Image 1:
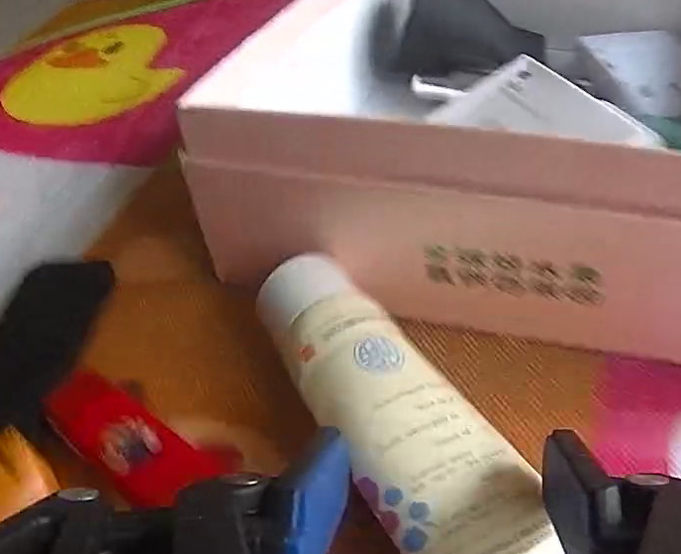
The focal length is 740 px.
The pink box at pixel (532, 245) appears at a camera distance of 18.3 cm.
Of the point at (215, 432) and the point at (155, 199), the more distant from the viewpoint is the point at (155, 199).
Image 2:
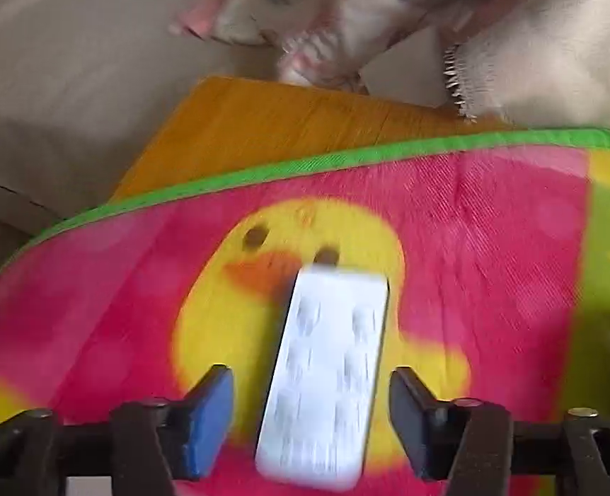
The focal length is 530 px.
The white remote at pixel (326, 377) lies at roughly 19.2 cm from the camera.
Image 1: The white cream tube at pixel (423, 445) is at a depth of 13.9 cm.
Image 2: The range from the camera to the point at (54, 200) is 62.7 cm.
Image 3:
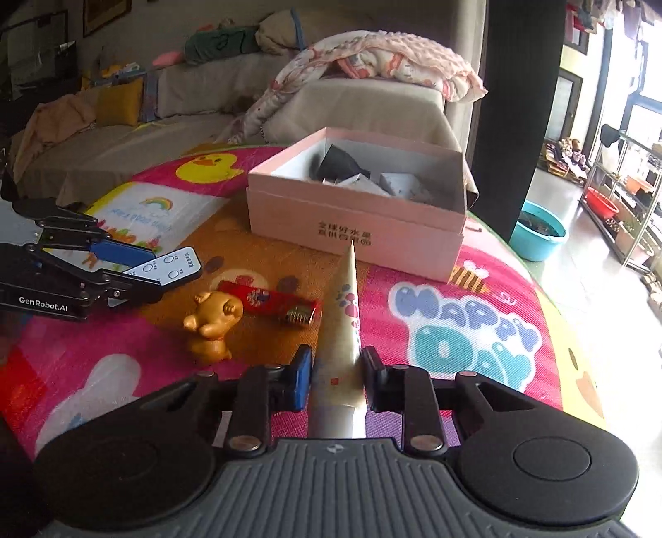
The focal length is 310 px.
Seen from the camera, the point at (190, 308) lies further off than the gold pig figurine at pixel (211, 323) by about 5.0 cm.
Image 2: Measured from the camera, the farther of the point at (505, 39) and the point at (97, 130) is the point at (97, 130).
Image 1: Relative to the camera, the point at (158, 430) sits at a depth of 19.0 cm.
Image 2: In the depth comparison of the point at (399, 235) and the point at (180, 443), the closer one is the point at (180, 443).
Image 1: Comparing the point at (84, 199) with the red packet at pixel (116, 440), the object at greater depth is the point at (84, 199).
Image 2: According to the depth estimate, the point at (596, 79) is 22.4 cm from the camera.
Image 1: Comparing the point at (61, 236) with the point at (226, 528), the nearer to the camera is the point at (226, 528).
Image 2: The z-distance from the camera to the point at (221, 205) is 25.3 cm.
